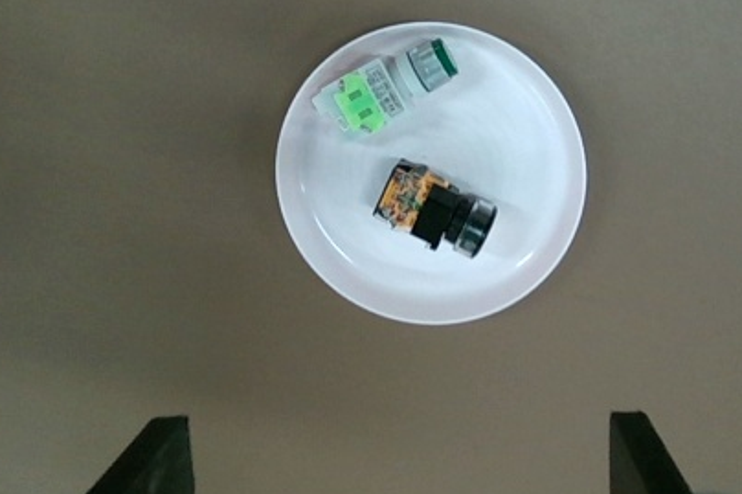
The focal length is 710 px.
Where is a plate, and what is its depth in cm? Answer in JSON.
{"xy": [498, 133], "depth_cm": 42.6}
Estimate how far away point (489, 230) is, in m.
0.42
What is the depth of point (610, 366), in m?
0.46
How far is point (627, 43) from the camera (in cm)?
41.3
